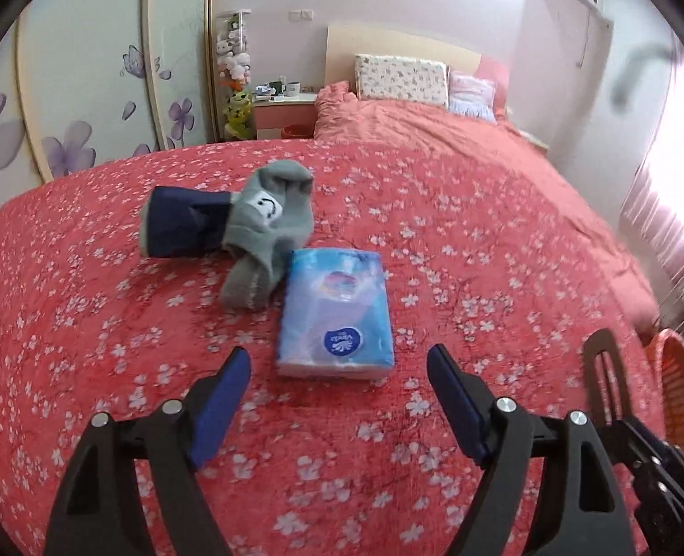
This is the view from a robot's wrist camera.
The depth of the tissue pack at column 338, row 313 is 5.3 in.
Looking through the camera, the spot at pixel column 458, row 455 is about 4.2 in away.
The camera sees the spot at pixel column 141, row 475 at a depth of 3.2 in.
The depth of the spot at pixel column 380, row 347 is 4.9 in.
